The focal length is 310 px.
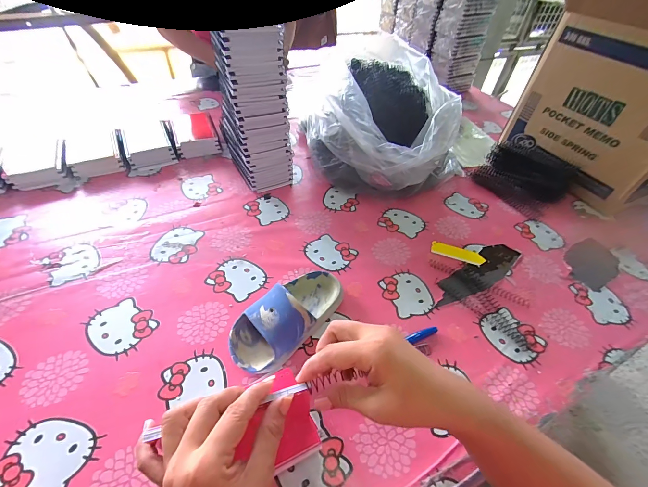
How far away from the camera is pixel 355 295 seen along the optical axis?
0.480m

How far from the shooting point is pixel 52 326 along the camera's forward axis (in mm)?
413

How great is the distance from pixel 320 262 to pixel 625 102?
63.8 cm

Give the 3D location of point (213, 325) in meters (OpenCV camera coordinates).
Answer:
(-0.152, 0.113, 0.426)

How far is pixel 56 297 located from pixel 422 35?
1.203 meters

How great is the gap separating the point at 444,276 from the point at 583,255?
0.845 feet

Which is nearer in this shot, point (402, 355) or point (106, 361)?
point (402, 355)

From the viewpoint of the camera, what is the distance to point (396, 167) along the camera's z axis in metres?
0.545

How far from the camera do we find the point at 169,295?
0.455 metres

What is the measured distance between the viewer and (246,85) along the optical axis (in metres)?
0.504

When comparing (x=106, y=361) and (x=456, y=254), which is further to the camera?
(x=456, y=254)

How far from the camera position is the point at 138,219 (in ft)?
1.839

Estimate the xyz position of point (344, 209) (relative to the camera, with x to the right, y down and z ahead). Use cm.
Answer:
(4.1, -6.7, 61.3)

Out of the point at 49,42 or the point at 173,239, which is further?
the point at 49,42

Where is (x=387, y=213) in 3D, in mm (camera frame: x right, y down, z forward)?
(126, -59, 612)

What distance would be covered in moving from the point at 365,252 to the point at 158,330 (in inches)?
13.02

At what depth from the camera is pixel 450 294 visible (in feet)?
1.581

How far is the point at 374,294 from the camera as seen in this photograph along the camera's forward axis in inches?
18.94

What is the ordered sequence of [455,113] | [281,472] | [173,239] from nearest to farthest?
[281,472], [173,239], [455,113]

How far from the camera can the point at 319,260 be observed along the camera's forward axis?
51.9 cm

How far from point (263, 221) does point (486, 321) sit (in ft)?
1.321

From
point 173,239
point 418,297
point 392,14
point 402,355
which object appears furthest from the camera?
point 392,14

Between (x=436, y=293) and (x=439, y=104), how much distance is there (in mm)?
356
